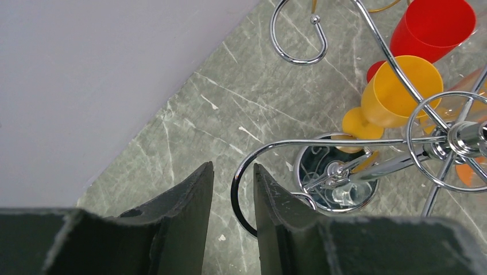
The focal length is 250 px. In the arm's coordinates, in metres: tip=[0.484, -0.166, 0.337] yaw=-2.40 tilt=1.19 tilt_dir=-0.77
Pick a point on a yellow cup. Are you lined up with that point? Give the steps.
Yellow cup: pixel (381, 109)
Where the gripper would land, going straight down: (263, 199)
Offset right in the picture ≈ 0.158 m
Offset up in the picture ≈ 0.102 m
Picture right, in the arm's axes = (cos(yaw), sin(yaw)) = (cos(-2.40), sin(-2.40)) = (-0.737, -0.675)
Picture up, in the arm's axes = (-sin(yaw), cos(yaw)) = (0.675, -0.737)
Move = offset right · picture right + offset up · picture up = 0.158 · (-0.737, -0.675) + 0.102 · (0.675, -0.737) = (-0.048, -0.182) m
New position = tip + move = (0.484, -0.166) + (-0.048, -0.182) = (0.436, -0.348) m
Distance to move = √((-0.048)² + (-0.182)²) = 0.188 m
Lined up (within 0.02 m)? 0.188 ≥ 0.02, so no
